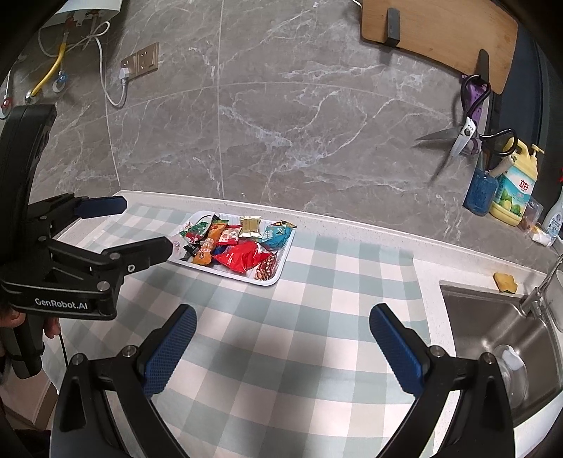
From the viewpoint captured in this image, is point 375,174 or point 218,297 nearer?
point 218,297

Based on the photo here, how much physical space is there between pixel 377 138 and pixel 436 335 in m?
0.401

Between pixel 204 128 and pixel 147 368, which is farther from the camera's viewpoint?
pixel 204 128

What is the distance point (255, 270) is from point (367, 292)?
0.748 feet

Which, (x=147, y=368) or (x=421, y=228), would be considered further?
(x=421, y=228)

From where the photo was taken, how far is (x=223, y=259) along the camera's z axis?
15.48 inches

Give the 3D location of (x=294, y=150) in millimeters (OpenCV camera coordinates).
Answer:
(26, -198, 429)

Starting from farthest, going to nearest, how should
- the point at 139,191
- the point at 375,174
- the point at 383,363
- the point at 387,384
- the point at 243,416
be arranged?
1. the point at 139,191
2. the point at 375,174
3. the point at 383,363
4. the point at 387,384
5. the point at 243,416

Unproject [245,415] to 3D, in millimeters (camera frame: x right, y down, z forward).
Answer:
(-49, 229, 217)

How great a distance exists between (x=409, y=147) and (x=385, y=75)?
0.157m

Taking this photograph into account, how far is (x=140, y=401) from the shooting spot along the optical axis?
0.141 ft

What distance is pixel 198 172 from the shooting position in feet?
1.703

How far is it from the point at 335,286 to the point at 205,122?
1.542ft

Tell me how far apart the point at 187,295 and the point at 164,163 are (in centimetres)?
39.6

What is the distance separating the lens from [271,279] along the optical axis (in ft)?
1.243

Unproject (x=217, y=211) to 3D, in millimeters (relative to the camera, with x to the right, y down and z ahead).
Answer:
(-175, -86, 558)

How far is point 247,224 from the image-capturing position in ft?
1.561

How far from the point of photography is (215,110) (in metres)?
0.407

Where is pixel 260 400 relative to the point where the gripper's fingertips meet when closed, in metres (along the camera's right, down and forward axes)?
(-0.031, 0.178, 0.108)

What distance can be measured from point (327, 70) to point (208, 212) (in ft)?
1.480

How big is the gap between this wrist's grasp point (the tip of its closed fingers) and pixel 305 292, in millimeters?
276

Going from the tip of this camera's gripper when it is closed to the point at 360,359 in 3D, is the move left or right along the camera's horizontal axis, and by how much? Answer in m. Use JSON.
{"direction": "right", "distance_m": 0.121}

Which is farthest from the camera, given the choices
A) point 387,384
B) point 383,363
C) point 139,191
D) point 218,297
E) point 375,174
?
point 139,191

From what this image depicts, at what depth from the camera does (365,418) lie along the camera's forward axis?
0.209 metres

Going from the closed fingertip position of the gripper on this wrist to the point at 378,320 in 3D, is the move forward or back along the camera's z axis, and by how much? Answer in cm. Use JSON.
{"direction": "back", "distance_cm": 2.9}

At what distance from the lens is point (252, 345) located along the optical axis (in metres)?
0.307
